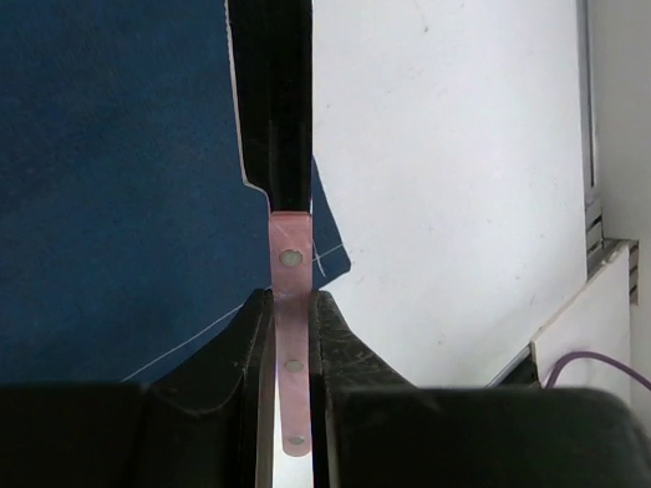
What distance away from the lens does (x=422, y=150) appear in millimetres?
320

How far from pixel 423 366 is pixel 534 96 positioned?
0.750 feet

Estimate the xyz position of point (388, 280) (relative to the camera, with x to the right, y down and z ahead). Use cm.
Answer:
(4.2, 2.5, 32.8)

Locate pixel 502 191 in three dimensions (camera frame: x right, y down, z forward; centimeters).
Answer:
(13.9, -4.2, 38.6)

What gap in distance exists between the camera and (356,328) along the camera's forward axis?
1.047 feet

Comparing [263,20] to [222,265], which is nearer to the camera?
[263,20]

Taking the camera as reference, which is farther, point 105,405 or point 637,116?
point 637,116

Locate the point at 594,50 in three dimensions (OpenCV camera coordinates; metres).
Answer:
(0.249, -0.179, 0.452)

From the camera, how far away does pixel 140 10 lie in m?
0.196

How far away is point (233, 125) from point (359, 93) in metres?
0.083

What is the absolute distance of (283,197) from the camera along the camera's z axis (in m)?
0.119

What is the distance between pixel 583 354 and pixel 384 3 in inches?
16.79

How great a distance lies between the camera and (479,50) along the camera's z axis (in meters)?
0.333

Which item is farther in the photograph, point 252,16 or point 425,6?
point 425,6

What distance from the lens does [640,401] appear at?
2.064 ft

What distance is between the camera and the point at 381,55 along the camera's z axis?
0.925ft

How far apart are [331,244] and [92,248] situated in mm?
131

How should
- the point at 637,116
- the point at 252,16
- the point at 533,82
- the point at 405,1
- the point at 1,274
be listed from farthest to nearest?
the point at 637,116 → the point at 533,82 → the point at 405,1 → the point at 1,274 → the point at 252,16

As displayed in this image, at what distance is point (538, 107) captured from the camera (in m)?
0.391

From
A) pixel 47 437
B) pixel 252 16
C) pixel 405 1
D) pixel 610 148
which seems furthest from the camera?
pixel 610 148

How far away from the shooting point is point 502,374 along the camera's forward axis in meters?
0.448

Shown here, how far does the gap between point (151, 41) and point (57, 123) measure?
5.1 centimetres

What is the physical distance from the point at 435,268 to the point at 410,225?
46 mm
